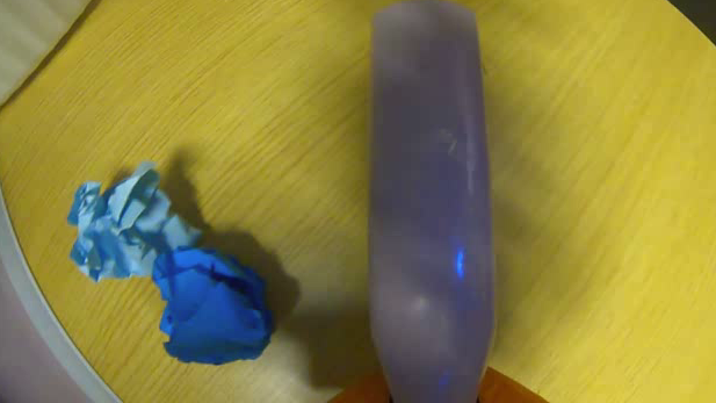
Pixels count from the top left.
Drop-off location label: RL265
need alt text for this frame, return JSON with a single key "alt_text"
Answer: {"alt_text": "Crumpled blue paper on a yellow wood-grain table, beside a long translucent purple piece reaching in from the bottom edge"}
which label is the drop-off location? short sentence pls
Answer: The drop-off location label is RL265.
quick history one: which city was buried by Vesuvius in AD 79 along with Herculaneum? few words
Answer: Pompeii, in Roman Italy
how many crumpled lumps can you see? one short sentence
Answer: There are two crumpled lumps.
depth check: the yellow desktop located at column 607, row 138 beyond the pale blue scrap located at column 117, row 222? (Y/N)
Answer: Y
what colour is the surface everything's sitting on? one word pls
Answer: Yellow
Which lies at a shorter distance from the camera: pixel column 575, row 136 or the spot located at column 426, row 196?
Answer: The spot located at column 426, row 196
